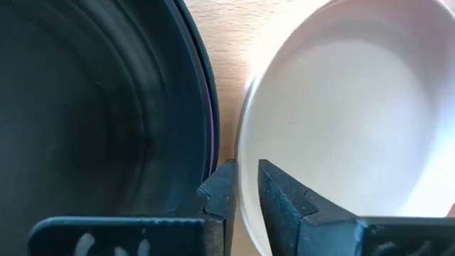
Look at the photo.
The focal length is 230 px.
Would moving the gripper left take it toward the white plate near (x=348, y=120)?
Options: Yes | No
No

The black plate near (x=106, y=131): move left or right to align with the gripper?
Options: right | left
right

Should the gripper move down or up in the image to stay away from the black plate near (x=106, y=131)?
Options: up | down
down

